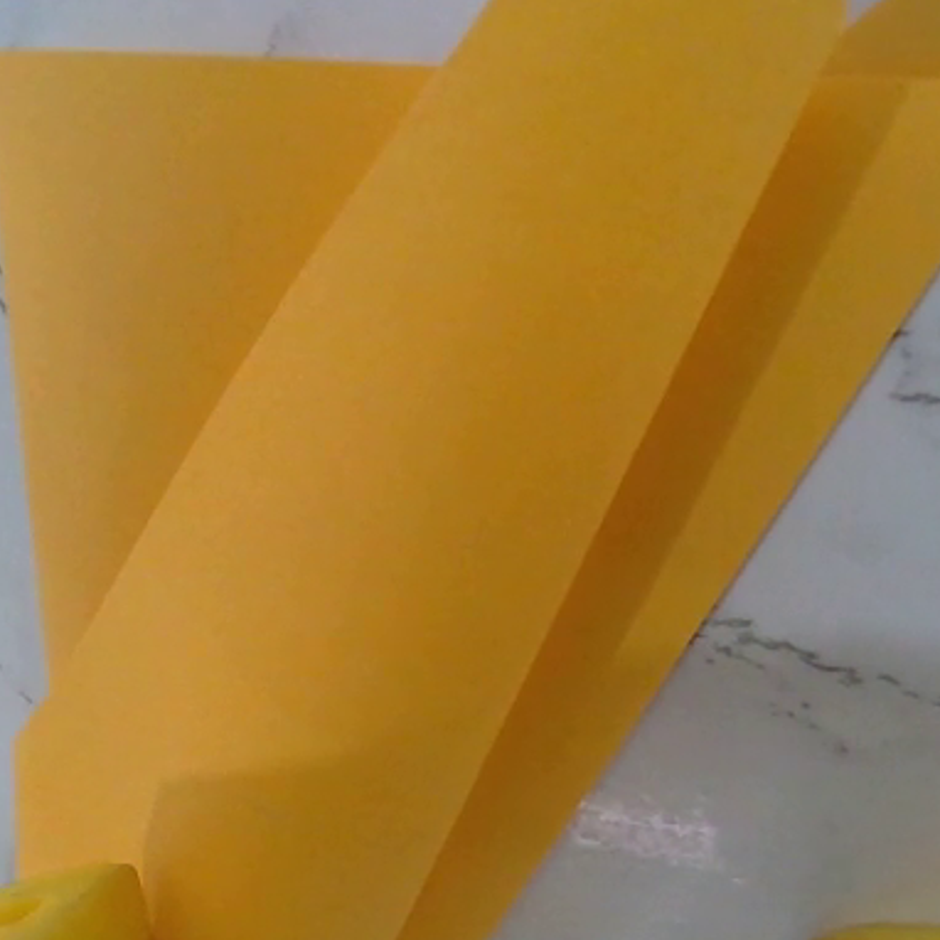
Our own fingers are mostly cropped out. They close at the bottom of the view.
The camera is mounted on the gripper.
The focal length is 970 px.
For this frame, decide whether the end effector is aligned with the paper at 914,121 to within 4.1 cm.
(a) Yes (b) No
(b)
